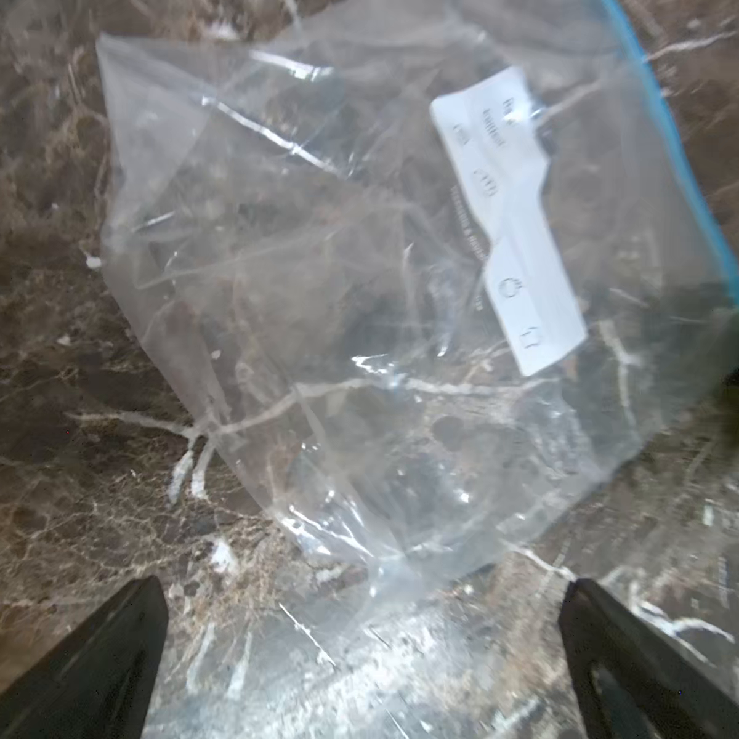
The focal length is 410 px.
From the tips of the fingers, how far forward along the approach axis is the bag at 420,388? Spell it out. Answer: Eleven centimetres
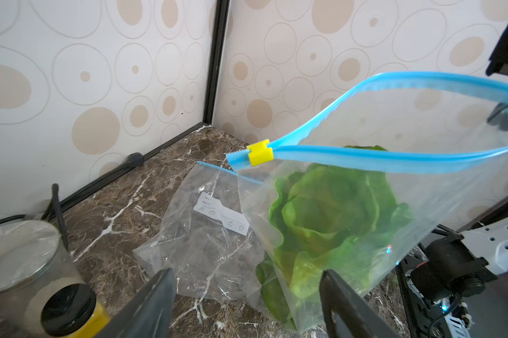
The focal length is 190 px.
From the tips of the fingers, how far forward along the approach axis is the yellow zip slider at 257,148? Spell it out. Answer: Eight centimetres
